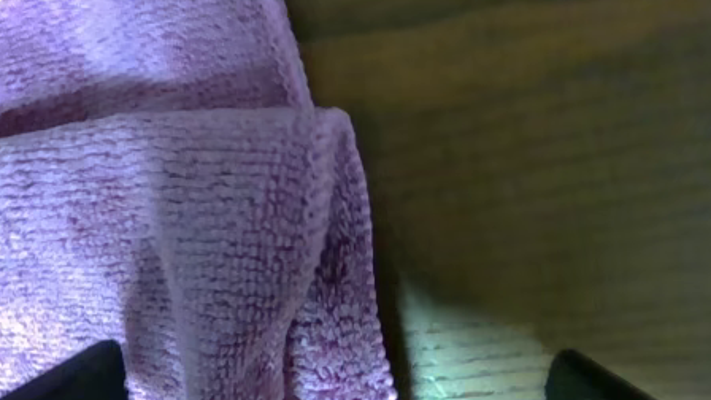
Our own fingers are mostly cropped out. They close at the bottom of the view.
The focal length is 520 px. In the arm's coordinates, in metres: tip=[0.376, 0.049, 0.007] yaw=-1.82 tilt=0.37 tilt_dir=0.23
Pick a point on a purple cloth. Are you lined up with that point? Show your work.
Purple cloth: at (100, 186)
Going straight down, the gripper lands at: (333, 385)
Gap right in the image ≈ -0.039 m
Gap up in the image ≈ 0.037 m
Image right, in the arm's axes = (cos(yaw), sin(yaw)) = (cos(-1.82), sin(-1.82)) = (-0.247, -0.969)
Image up, in the arm's axes = (-sin(yaw), cos(yaw)) = (0.969, -0.247)
Move = gap right * image right + gap up * image up = -0.039 * (-0.247, -0.969) + 0.037 * (0.969, -0.247) = (0.045, 0.029) m
New position = tip + move = (0.376, 0.049) + (0.045, 0.029) = (0.421, 0.078) m
Distance to move = sqrt(0.045^2 + 0.029^2) = 0.054 m
Lined up (within 0.02 m)? 0.054 >= 0.02, so no
